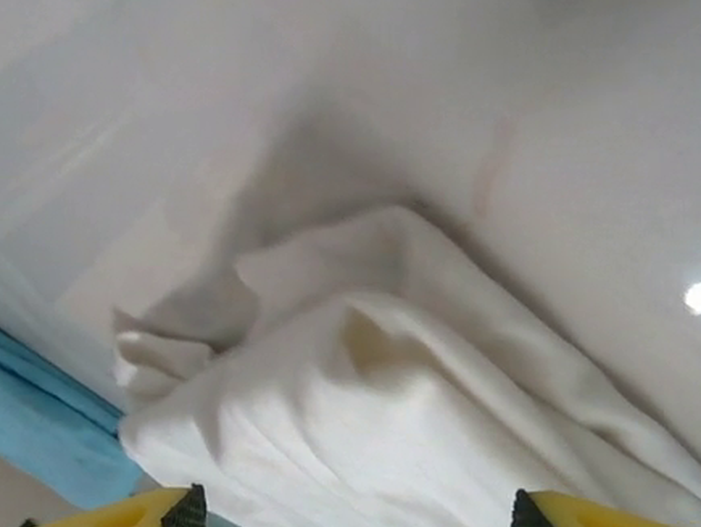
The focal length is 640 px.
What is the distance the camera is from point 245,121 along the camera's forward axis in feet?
0.467

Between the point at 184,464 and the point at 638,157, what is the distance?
217 millimetres

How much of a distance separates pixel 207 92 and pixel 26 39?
0.189 feet

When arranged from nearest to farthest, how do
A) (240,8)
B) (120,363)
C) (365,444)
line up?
(240,8) < (365,444) < (120,363)

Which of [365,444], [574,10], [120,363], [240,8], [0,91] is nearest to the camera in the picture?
[574,10]

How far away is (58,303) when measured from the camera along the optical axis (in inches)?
12.38

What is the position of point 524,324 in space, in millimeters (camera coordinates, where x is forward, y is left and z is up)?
(142, -39, -14)

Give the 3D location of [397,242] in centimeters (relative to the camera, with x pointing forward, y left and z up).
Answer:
(14.6, -1.1, 0.5)

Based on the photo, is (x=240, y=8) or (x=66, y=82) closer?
(x=240, y=8)

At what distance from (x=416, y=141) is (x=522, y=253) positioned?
32 millimetres

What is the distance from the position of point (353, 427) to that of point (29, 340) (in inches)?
13.01

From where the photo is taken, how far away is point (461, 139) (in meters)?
0.116

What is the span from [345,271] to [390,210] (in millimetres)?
28

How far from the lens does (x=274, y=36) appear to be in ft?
0.396

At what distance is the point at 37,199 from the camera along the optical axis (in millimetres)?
233

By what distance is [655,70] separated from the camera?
9.0 cm

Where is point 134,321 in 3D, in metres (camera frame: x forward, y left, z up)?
(0.276, 0.094, -0.026)

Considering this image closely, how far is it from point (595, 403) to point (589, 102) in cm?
7.9

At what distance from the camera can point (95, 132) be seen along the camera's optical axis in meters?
0.178

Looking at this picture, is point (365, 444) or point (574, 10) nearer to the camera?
point (574, 10)

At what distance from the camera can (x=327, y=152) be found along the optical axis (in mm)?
136

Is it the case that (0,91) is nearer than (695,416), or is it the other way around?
(695,416)

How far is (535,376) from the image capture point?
0.494ft
